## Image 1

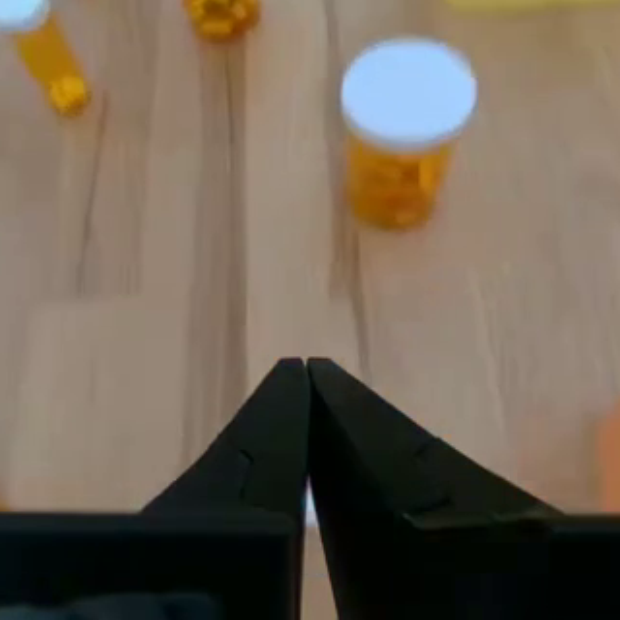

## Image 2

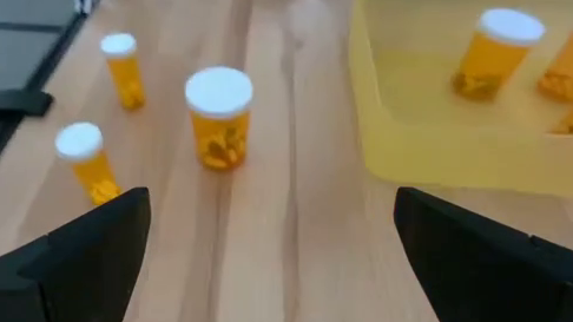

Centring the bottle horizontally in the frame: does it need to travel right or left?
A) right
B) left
B)
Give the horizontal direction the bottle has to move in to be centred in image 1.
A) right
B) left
B)
